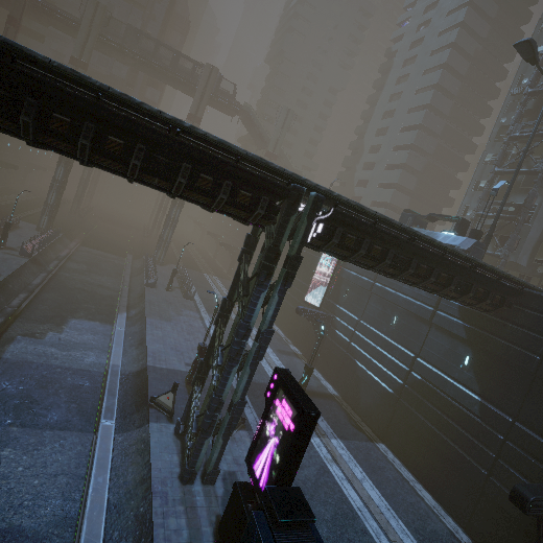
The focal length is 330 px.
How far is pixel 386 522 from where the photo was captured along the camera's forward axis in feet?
50.5

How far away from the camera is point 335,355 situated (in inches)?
1115

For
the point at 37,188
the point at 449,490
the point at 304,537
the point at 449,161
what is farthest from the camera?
the point at 37,188

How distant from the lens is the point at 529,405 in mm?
15710

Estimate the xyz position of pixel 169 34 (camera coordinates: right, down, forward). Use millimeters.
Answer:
(-22525, -52511, 70793)

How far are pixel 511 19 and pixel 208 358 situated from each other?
65157mm

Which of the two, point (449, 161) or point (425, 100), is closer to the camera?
point (425, 100)

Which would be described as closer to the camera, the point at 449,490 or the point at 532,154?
the point at 449,490

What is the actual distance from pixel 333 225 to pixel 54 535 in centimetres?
1369

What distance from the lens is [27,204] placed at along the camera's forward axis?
51.6 metres

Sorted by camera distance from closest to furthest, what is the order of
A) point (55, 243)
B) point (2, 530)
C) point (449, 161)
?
point (2, 530)
point (55, 243)
point (449, 161)

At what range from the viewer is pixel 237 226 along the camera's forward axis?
62185mm

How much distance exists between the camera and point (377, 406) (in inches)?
915

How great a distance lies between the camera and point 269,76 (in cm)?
7222

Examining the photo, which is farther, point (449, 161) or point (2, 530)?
point (449, 161)

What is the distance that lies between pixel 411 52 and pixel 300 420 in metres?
63.1

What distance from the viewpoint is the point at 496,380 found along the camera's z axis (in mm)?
17170

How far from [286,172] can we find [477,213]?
30.4 m

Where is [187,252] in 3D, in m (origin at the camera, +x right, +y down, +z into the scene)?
(-16.01, -3.88, 63.55)

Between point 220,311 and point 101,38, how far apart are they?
51680mm

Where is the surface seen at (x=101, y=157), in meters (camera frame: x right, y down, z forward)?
(-4.78, -3.24, 9.22)

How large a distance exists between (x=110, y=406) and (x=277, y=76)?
70750 mm

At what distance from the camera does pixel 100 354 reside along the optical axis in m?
21.6
